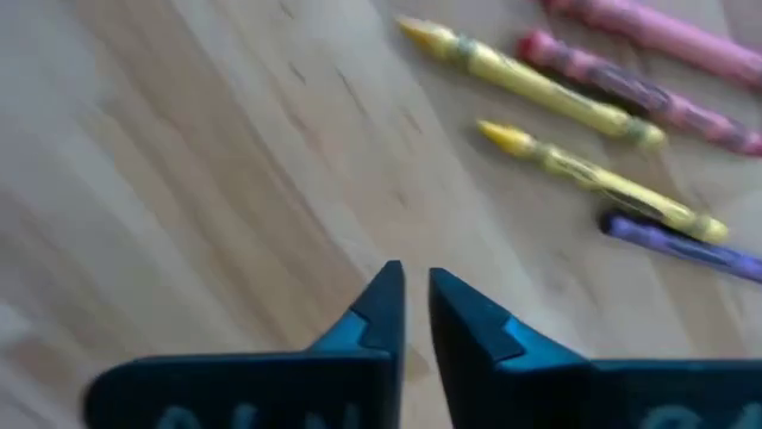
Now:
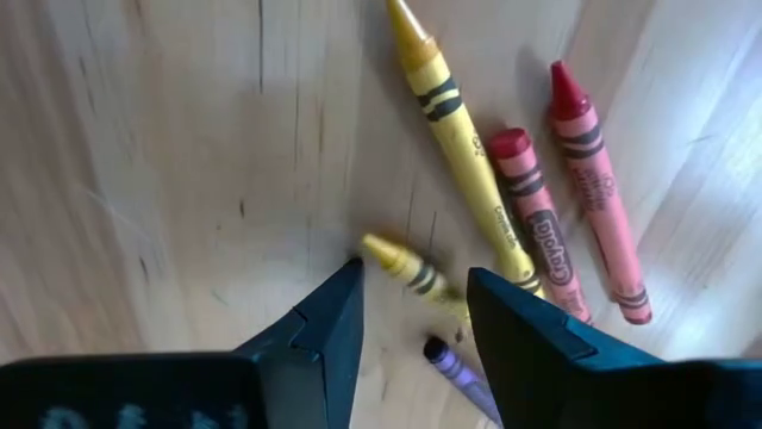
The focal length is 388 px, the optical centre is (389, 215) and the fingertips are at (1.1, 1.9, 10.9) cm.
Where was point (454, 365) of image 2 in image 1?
[632, 227]
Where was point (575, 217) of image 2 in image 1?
[635, 51]
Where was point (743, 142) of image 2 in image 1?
out of view
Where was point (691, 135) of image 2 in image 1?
out of view
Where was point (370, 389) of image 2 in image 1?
[575, 301]
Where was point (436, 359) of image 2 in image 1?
[612, 229]
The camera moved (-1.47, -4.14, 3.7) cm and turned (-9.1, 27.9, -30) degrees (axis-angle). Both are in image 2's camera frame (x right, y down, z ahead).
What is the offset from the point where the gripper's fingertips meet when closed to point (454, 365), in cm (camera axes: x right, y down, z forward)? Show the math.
Match in image 1: (632, 227)
Lens distortion: small
Corrected for the turn = (632, 227) rotated by (9.1, -27.9, 30) degrees = (406, 227)
Parallax in y = 227 - 365 = -138 px
Pixels from centre = 227 - 215 = 12 px
Depth = (focal length * move down - pixels from centre * move ahead) / parallax = (388 * (-4.14) - 12 * 3.7) / (-138) = (-1606.32 - 44.4) / (-138) = -1650.72 / (-138) = 12.0 cm
Right of the camera = (x - centre x) * depth / focal length = (454 - 389) * 12.0 / 388 = 2.0 cm
Down from the camera = (y - centre y) * depth / focal length = (365 - 215) * 12.0 / 388 = 4.6 cm
Offset = (right, down, depth) - fingertips = (2.0, 4.6, 12.0) - (1.1, 1.9, 10.9) = (0.9, 2.7, 1.1) cm
Is that point where the fingertips would close? no
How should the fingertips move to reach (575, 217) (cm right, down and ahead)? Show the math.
Match in image 1: (635, 51)
Lens distortion: small
Corrected for the turn = (635, 51) rotated by (9.1, -27.9, 30) degrees = (486, 99)
Parallax in y = 99 - 217 = -118 px
Pixels from centre = 99 - 215 = -116 px
Depth = (focal length * move down - pixels from centre * move ahead) / parallax = (388 * (-4.14) - (-116) * 3.7) / (-118) = (-1606.32 - (-429.2)) / (-118) = -1177.12 / (-118) = 10.0 cm
Right of the camera = (x - centre x) * depth / focal length = (575 - 389) * 10.0 / 388 = 4.8 cm
Down from the camera = (y - centre y) * depth / focal length = (217 - 215) * 10.0 / 388 = 0.1 cm
Offset = (right, down, depth) - fingertips = (4.8, 0.1, 10.0) - (1.1, 1.9, 10.9) = (3.7, -1.8, -0.9) cm
Is that point where the fingertips would close? no
